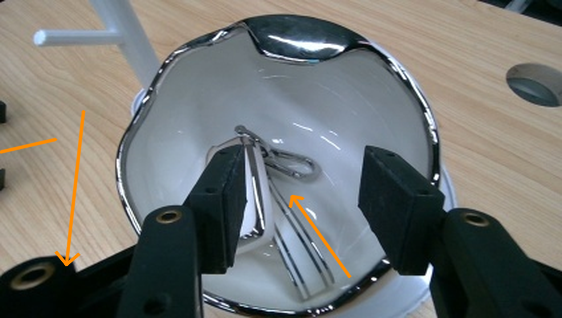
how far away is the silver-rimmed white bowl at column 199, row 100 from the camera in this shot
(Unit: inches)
6in.

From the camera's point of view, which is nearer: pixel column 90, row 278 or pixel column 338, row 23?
Pixel column 90, row 278.

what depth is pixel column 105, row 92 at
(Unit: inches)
11in.

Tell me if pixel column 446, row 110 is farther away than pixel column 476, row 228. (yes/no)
Yes.

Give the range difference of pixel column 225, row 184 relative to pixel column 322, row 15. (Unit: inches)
-9in.

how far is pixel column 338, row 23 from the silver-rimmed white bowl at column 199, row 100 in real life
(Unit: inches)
8in.

